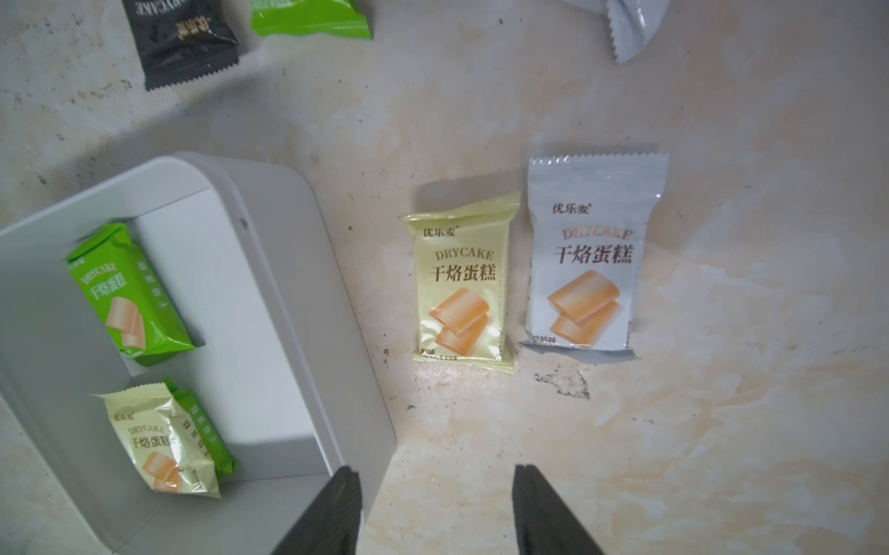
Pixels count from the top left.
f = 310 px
- wrist image vertical delta from the gripper axis to the white packet seen at 594,197: 0.061m up.
- the pale yellow packet seen at 155,428 left or right of hand: Left.
- gap fingertips the white storage box seen at 251,384: 0.164m.
- the white packet seen at 594,197 left/right of gripper: Right.
- the white packet seen at 594,197 distance along gripper axis: 0.072m.
